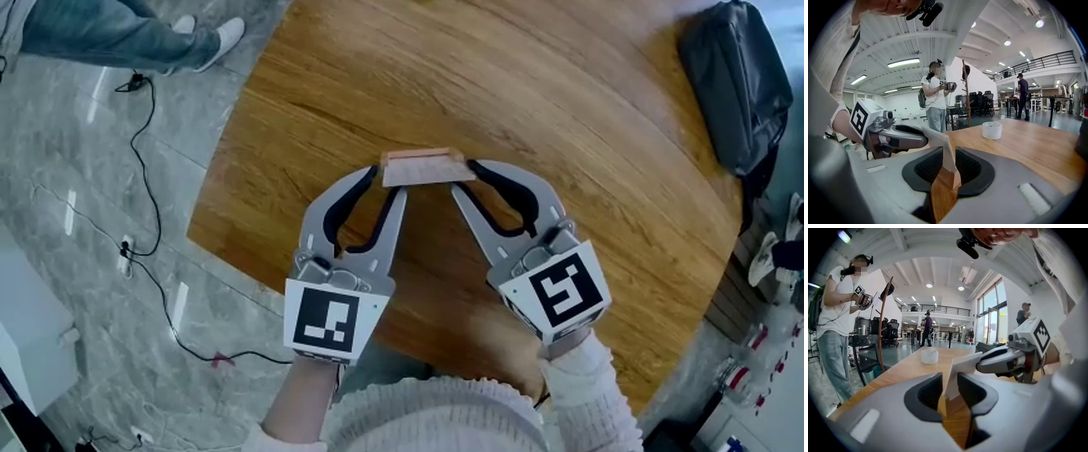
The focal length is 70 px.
Prompt: What is the depth value of the surface at (947, 76)?
1: 12.0 m 2: 2.5 m 3: 7.1 m 4: 4.2 m
Response: 2

Prompt: What's the z-distance of the person at (935, 100) from the camera?
1: 0.5 m 2: 1.0 m 3: 0.7 m 4: 1.4 m
Response: 2

Prompt: Depth estimate for the surface at (898, 96), please.
1: 2.2 m 2: 1.1 m 3: 0.6 m 4: 4.5 m
Response: 4

Prompt: How far is the surface at (948, 76) from where the picture was taken?
1: 1.6 m 2: 1.0 m 3: 2.5 m
Response: 3

